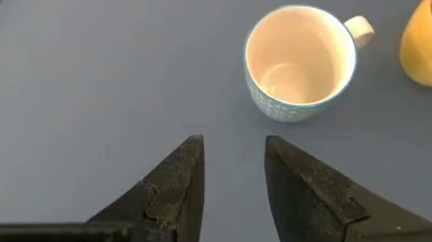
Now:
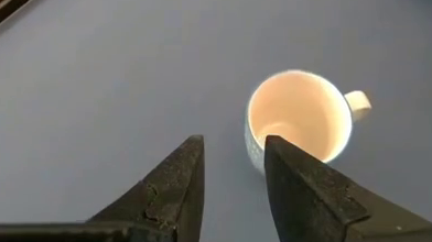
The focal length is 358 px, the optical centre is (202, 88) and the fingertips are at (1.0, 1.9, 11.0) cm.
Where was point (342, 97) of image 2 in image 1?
[342, 26]
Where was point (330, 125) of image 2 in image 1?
[333, 59]
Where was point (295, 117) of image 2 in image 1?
[296, 55]
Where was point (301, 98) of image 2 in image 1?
[300, 35]
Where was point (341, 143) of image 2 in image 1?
[346, 75]
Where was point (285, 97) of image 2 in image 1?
[283, 37]
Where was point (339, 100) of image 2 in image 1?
[340, 30]
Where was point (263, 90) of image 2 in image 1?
[259, 33]
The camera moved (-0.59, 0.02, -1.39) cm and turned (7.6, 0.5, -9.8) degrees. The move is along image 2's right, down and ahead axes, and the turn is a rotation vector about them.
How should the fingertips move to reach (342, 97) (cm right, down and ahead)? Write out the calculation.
In image 1: (342, 26)
Lens distortion: small
Without the rotation = (342, 26) rotated by (-7.6, -0.5, 9.8) degrees = (341, 98)
Shift in x = 341 - 342 = -1 px, too small to triangulate
Depth by eye: about 28.8 cm
Right of the camera = (x - centre x) * depth / focal length = (342 - 202) * 28.8 / 358 = 11.3 cm
Down from the camera = (y - centre y) * depth / focal length = (97 - 88) * 28.8 / 358 = 0.7 cm
From the fingertips = (right, down, depth) - fingertips = (11.3, 0.7, 28.8) - (1.0, 1.9, 11.0) = (10.3, -1.2, 17.8) cm
Between the fingers? no
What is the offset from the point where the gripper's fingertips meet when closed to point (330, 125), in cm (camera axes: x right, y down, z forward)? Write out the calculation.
In image 1: (333, 59)
Lens distortion: small
Without the rotation = (333, 59) rotated by (-7.6, -0.5, 9.8) degrees = (329, 129)
Shift in y = 129 - 125 = 4 px, too small to triangulate
Depth by eye: about 31.7 cm
Right of the camera = (x - centre x) * depth / focal length = (330 - 202) * 31.7 / 358 = 11.3 cm
Down from the camera = (y - centre y) * depth / focal length = (125 - 88) * 31.7 / 358 = 3.3 cm
From the fingertips = (right, down, depth) - fingertips = (11.3, 3.3, 31.7) - (1.0, 1.9, 11.0) = (10.3, 1.4, 20.7) cm
Between the fingers? no
